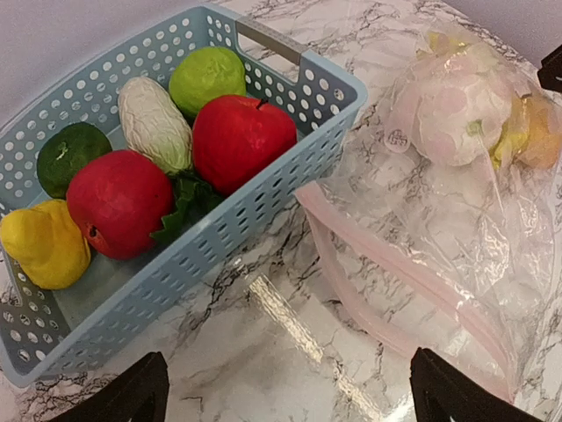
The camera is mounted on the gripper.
**Question:** Which object has less sideways clearance from the picture's left border, the green fruit at (81, 142) or the red apple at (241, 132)?
**Answer:** The green fruit

**Question:** Suppose the green fruit at (81, 142) and a cup placed at the exact middle of the image trade positions. Which way does the cup travel, left or right?
**Answer:** Left

